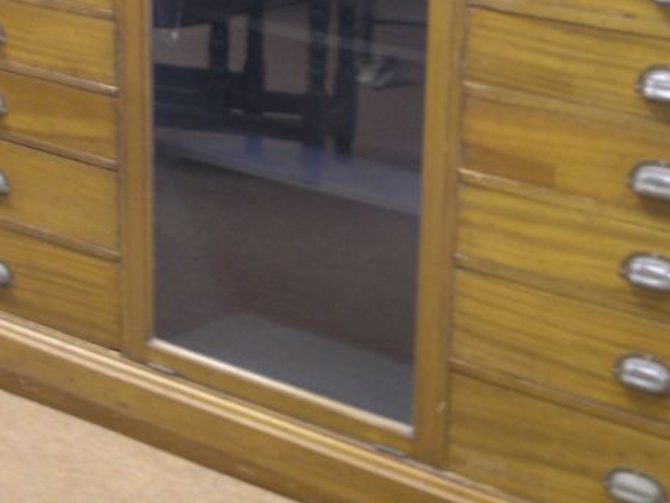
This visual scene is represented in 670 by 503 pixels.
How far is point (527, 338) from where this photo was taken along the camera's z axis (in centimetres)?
193

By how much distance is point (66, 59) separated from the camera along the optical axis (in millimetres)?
2342

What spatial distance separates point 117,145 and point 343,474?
22.3 inches

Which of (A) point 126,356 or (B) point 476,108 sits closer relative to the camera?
(B) point 476,108

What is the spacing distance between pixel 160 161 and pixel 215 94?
13 centimetres

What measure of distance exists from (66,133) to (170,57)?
229mm

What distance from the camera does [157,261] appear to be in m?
2.33

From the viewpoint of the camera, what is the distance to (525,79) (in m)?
1.86

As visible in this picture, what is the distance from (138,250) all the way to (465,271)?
567 millimetres

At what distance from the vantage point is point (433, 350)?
6.65ft

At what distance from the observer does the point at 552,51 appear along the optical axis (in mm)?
1827

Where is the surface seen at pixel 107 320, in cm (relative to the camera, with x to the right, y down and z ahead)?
(-33, 10, 240)

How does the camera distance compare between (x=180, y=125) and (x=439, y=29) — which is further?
(x=180, y=125)

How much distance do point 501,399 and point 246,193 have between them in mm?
513

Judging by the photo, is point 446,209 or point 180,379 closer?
point 446,209

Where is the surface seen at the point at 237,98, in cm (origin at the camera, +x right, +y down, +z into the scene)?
(-13, -21, 224)

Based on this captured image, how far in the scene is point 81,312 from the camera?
2.43 meters

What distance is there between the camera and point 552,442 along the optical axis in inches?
76.7

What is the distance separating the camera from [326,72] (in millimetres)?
2113

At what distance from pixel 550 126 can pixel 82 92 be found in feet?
2.56

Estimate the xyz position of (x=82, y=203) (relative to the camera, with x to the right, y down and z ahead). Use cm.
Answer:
(-36, -7, 238)
